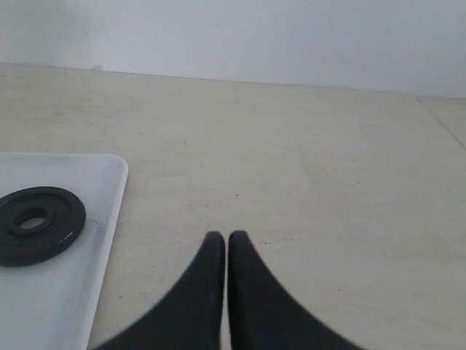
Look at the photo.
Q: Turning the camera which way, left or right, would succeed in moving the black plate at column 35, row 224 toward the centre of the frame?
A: Left
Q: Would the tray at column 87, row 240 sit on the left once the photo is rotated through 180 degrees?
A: No
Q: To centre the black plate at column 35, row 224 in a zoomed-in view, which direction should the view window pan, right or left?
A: Left
